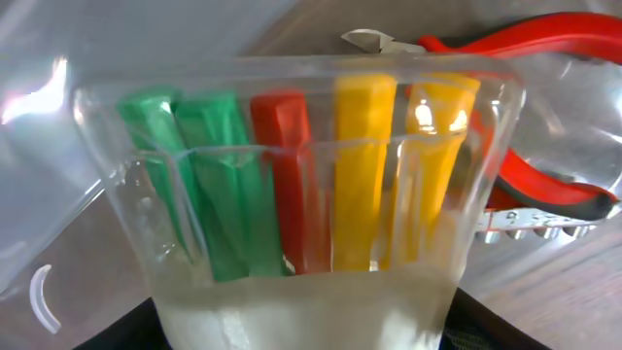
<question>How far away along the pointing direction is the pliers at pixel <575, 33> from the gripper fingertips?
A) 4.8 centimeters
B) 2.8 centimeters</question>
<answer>A</answer>
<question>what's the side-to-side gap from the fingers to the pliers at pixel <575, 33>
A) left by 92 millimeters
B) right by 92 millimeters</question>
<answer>B</answer>
